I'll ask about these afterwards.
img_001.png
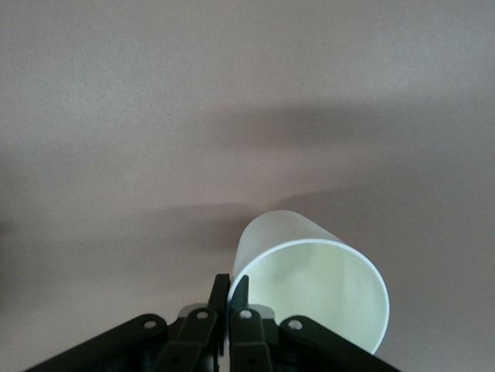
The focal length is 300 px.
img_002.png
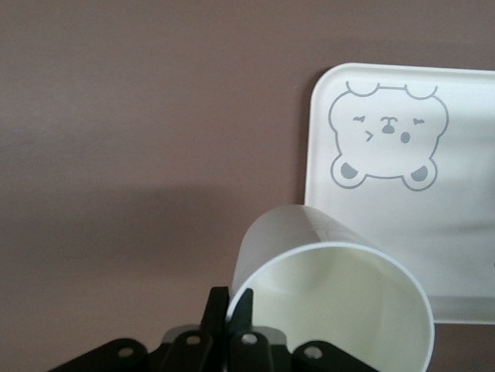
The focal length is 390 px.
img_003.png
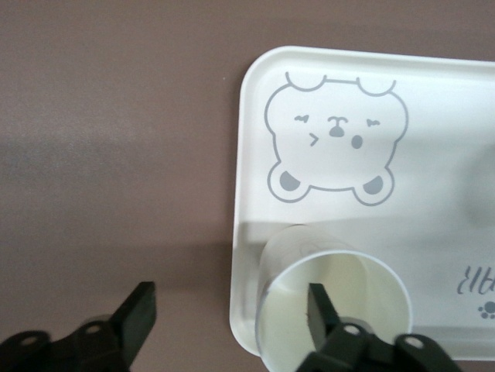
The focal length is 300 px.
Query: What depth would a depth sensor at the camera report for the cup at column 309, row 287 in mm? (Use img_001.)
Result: 197
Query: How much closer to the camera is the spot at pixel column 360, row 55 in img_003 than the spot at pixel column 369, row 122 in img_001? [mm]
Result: 35
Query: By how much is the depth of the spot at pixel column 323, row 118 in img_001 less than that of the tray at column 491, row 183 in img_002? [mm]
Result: 99
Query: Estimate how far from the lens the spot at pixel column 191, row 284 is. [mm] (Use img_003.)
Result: 225
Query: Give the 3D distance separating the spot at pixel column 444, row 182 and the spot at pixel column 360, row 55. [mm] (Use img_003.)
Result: 113
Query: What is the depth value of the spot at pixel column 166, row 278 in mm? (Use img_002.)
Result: 346
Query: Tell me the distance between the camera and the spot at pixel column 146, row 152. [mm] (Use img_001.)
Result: 233
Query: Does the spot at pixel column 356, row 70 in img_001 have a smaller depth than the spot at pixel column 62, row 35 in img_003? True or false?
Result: false
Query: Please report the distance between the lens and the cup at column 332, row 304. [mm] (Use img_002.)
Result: 200
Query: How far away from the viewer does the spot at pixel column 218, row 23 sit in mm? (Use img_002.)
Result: 312
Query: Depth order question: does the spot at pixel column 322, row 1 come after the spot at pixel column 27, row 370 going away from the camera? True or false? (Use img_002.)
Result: false
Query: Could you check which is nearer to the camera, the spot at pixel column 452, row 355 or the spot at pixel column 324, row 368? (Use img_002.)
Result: spot at pixel column 324, row 368
